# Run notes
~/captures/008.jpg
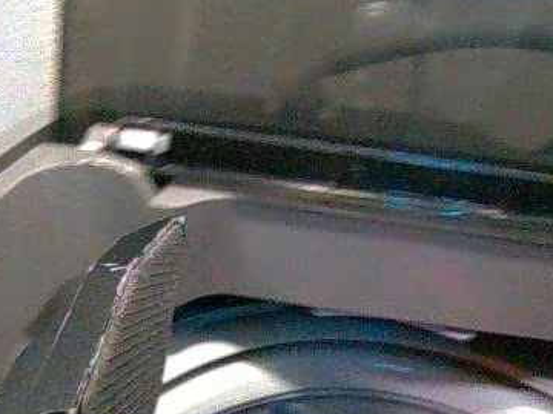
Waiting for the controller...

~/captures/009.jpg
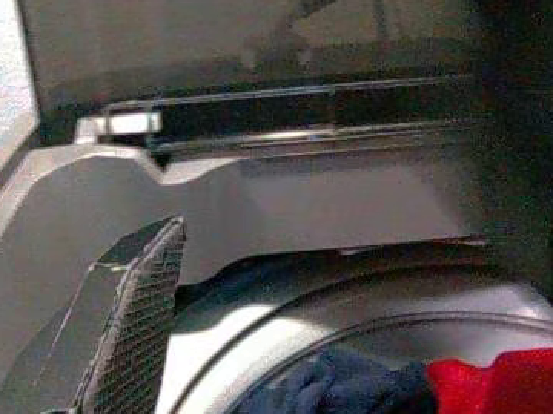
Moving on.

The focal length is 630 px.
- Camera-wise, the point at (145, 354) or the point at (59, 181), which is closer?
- the point at (145, 354)
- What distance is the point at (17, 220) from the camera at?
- around 11 inches
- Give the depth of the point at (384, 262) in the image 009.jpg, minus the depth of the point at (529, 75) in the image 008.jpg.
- 4 inches
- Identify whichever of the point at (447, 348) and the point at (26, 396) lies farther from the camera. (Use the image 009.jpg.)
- the point at (447, 348)
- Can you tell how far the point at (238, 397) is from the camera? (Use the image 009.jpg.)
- around 16 inches
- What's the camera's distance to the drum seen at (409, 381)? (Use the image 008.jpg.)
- around 18 inches
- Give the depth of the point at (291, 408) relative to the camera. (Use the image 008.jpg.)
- around 17 inches
